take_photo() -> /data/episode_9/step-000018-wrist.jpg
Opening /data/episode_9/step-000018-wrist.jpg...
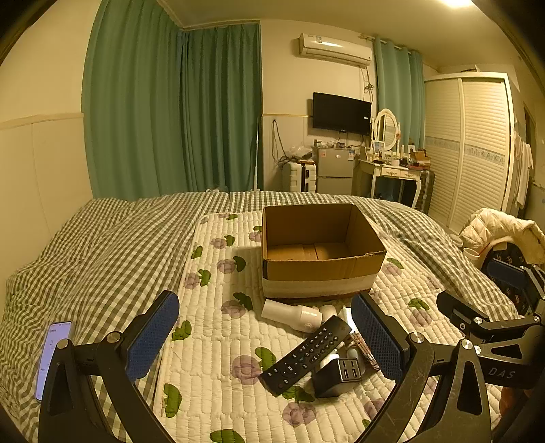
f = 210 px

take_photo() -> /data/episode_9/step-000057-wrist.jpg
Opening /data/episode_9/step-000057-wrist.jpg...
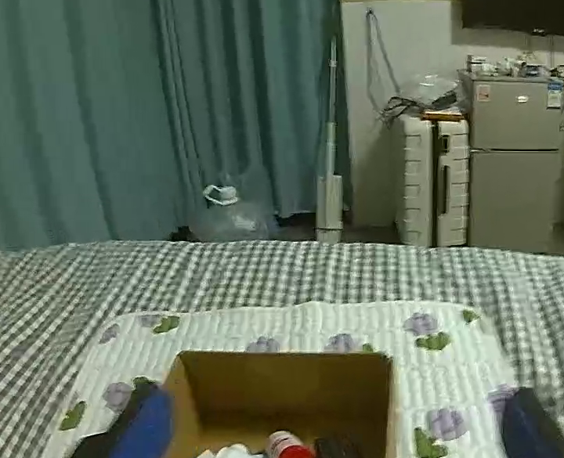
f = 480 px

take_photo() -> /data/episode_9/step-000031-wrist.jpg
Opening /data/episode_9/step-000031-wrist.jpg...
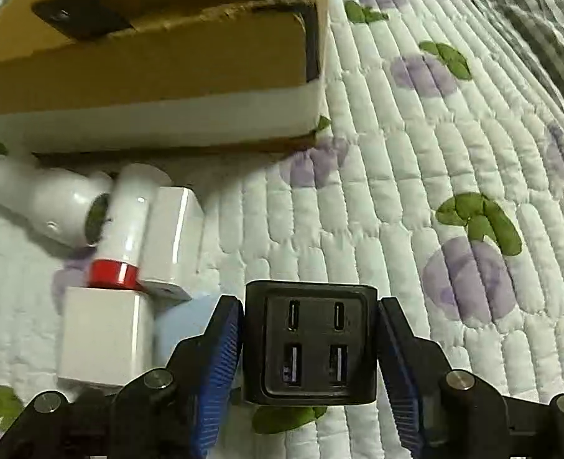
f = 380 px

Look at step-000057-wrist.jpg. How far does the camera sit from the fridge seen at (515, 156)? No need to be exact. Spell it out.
One hundred eighty-six centimetres.
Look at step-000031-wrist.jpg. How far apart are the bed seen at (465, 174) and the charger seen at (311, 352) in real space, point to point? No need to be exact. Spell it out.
Fourteen centimetres.
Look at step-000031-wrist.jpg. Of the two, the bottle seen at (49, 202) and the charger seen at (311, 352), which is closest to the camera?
The charger.
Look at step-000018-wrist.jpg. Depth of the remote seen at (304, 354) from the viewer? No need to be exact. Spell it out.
Twenty-six centimetres.
